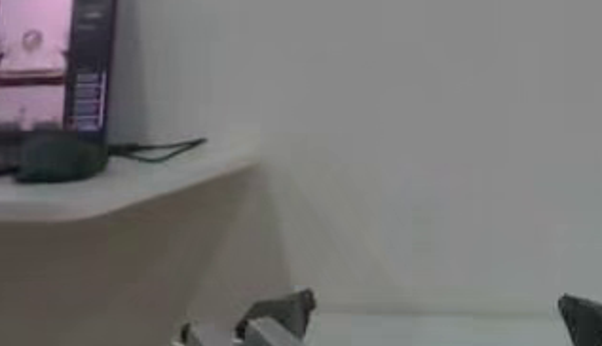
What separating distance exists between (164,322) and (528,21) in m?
0.627

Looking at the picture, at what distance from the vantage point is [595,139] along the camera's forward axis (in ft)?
2.290

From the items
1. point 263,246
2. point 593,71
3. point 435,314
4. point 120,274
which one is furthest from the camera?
point 120,274

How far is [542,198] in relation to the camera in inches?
28.56

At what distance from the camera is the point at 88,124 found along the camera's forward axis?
85.2 cm

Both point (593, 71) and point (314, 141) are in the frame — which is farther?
point (314, 141)

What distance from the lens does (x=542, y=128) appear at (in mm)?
718

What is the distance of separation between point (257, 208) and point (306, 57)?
0.681ft

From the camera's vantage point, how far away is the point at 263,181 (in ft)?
2.776

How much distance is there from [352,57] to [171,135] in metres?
0.270

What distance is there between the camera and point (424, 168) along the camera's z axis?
771 millimetres

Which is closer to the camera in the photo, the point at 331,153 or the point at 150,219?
the point at 331,153

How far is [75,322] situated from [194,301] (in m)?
0.187

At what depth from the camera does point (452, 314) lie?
76.1 centimetres

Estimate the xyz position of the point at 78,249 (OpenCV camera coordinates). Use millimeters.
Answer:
(-304, 106, 946)

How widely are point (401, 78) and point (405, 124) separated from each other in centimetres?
5.7

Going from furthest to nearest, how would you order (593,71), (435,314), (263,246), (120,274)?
1. (120,274)
2. (263,246)
3. (435,314)
4. (593,71)

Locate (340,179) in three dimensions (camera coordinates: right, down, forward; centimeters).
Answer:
(5.3, 0.8, 81.0)

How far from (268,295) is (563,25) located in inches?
20.14

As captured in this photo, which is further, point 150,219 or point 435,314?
point 150,219

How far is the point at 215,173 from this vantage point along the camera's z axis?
729mm

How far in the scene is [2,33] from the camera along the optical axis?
91.1 cm

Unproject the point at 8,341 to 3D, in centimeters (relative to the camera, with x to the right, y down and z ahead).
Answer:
(-41.2, 24.0, 99.1)
